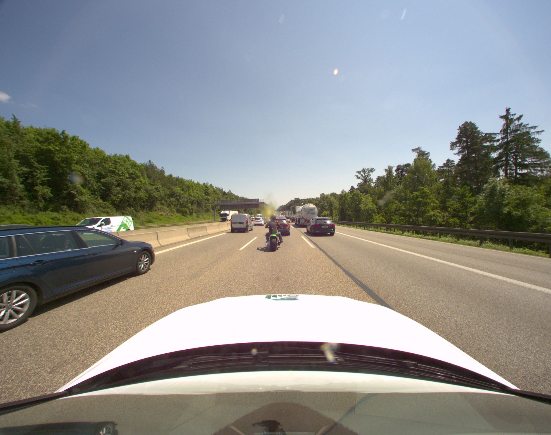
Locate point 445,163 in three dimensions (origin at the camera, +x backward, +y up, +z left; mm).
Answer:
(-60453, 15435, -48614)

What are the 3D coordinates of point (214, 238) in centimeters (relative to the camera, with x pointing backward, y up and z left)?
(-1515, -162, 480)

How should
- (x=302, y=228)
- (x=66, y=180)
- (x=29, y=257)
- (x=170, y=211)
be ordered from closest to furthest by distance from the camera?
(x=29, y=257) < (x=302, y=228) < (x=66, y=180) < (x=170, y=211)

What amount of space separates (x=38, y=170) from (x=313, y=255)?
46267 millimetres

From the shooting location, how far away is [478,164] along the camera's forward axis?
1782 inches

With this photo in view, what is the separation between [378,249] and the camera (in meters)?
9.13

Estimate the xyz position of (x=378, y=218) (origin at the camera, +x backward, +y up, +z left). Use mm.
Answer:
(-43044, -528, -20603)

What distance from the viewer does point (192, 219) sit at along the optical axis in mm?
72663

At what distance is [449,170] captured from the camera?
58601 mm

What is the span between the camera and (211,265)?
6.65 m

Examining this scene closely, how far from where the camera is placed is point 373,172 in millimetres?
75063

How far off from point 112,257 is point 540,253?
14117mm

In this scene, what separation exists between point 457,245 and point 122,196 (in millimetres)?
57195

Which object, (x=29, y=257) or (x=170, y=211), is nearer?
(x=29, y=257)

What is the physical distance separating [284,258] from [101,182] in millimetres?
51571

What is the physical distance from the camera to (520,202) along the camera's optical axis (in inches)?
1166

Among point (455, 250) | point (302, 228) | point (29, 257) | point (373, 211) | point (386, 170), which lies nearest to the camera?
point (29, 257)

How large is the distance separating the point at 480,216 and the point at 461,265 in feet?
104

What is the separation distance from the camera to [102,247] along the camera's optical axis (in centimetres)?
446

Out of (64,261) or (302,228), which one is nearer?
(64,261)

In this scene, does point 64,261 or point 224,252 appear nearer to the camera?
point 64,261

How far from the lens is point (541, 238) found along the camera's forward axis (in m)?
7.57

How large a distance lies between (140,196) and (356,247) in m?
54.4
